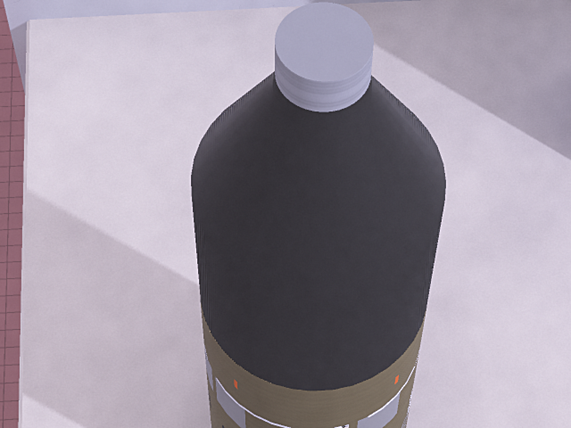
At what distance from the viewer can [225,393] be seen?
25.08 inches

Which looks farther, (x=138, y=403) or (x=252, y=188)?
(x=138, y=403)

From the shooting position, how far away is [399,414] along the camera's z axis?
66.0cm

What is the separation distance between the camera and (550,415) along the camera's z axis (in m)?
0.759

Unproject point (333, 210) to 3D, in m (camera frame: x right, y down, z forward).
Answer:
(0.015, -0.001, 0.513)

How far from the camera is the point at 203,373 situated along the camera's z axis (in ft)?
2.523

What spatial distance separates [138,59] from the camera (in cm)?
86.5

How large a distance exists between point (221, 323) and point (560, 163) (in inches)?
12.05

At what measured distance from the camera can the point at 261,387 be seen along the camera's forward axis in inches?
23.76

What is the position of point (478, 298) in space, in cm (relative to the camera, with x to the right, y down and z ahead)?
(9.5, 4.2, 79.1)

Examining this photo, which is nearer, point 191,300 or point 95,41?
point 191,300

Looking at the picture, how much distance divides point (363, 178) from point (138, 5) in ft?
1.290

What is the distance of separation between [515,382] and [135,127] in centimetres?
23.9

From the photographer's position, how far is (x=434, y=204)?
54.0cm

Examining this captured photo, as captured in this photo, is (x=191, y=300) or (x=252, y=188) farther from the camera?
(x=191, y=300)

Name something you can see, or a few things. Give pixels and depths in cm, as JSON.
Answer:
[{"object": "bottle", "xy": [316, 237], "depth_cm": 51.8}]

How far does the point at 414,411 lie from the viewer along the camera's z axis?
75.9 cm

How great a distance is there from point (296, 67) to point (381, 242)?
0.076 metres
